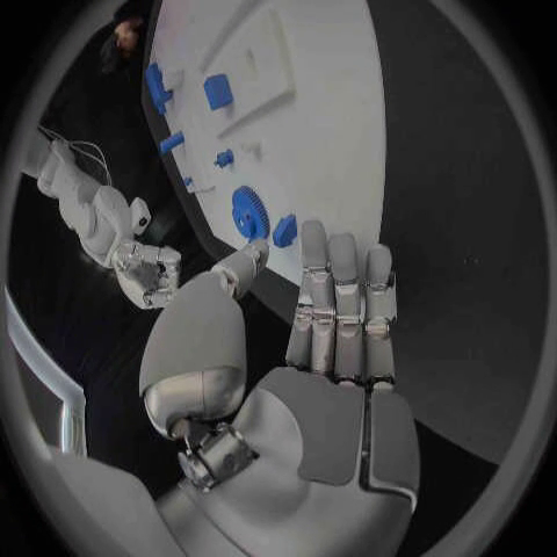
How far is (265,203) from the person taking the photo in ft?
0.531

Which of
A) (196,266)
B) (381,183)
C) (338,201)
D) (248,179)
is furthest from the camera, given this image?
(196,266)

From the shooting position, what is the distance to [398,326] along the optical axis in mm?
129

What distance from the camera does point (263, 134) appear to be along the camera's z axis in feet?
0.364

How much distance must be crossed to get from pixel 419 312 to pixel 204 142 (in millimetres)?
281

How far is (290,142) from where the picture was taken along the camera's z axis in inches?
3.97

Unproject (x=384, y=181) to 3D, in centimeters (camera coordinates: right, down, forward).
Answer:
(6.0, -4.5, 7.6)

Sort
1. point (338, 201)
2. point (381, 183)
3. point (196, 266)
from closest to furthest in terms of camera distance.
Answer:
point (381, 183) < point (338, 201) < point (196, 266)

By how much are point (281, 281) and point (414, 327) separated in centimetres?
19.6

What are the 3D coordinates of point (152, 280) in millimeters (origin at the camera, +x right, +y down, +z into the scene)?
(-239, 5, 236)

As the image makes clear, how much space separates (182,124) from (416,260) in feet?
1.008

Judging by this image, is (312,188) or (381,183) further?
(312,188)

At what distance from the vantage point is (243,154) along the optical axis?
0.466 feet

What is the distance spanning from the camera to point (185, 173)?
26.4 centimetres

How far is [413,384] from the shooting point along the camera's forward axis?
5.52 inches

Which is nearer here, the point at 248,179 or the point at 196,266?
the point at 248,179

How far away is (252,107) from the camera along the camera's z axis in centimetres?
9.6

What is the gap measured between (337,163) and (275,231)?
67 mm

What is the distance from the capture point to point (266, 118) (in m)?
0.101

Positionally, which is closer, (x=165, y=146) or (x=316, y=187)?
(x=316, y=187)

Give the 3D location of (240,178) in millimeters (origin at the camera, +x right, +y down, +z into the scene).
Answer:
(-48, -92, 168)

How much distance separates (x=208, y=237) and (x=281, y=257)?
416mm

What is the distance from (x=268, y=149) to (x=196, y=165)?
0.550ft
